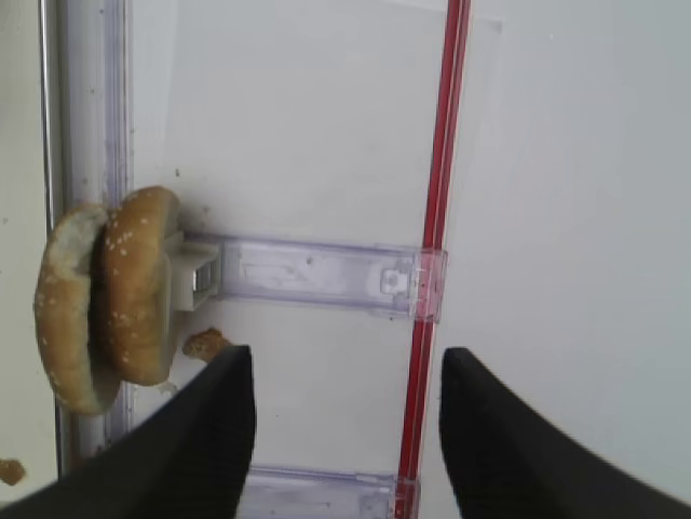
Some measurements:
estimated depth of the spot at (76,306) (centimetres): 18.7
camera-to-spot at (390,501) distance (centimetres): 30.3
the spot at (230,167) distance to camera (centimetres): 26.8
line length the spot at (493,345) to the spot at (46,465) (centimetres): 26.1
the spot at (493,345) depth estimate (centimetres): 28.3
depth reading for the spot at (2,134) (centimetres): 26.7
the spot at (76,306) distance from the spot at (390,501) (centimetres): 20.8
